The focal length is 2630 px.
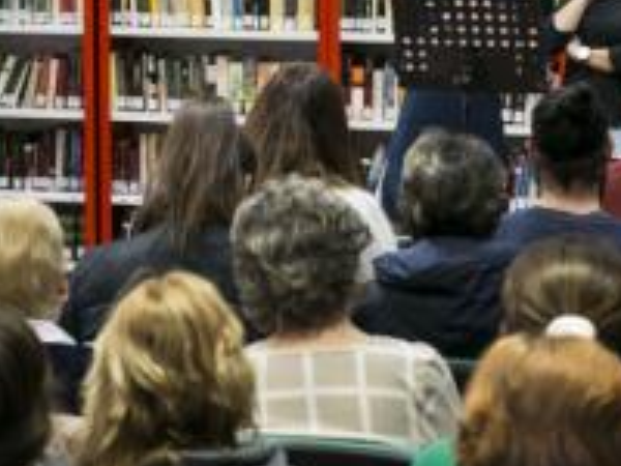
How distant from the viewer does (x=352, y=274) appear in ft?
14.2

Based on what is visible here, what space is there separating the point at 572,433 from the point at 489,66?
4.75m

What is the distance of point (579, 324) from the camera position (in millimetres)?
4012

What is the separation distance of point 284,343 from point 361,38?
243 inches

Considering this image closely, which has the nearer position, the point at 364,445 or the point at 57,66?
the point at 364,445

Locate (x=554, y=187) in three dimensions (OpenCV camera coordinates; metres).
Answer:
(0.53, -0.10, 5.72)

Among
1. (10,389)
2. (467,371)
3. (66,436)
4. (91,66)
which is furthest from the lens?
(91,66)

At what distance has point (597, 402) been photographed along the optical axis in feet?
9.95

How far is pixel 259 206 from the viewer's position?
439 centimetres

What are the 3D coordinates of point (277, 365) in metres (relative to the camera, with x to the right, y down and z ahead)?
(-0.05, 0.21, 4.26)

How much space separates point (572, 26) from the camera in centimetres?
851

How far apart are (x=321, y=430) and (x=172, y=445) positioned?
77cm

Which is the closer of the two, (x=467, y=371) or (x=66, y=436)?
(x=66, y=436)

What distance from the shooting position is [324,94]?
6.17 meters

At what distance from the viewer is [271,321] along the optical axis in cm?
434

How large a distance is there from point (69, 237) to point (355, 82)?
1.47 metres

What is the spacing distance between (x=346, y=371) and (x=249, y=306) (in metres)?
0.22

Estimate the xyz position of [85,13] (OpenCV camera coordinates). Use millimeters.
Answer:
(-918, -892, 10717)

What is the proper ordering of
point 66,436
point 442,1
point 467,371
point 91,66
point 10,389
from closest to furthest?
point 10,389 → point 66,436 → point 467,371 → point 442,1 → point 91,66

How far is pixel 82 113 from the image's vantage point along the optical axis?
10.9 meters

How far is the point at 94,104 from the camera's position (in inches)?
427

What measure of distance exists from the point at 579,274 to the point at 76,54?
22.7 feet

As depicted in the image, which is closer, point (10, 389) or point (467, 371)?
point (10, 389)
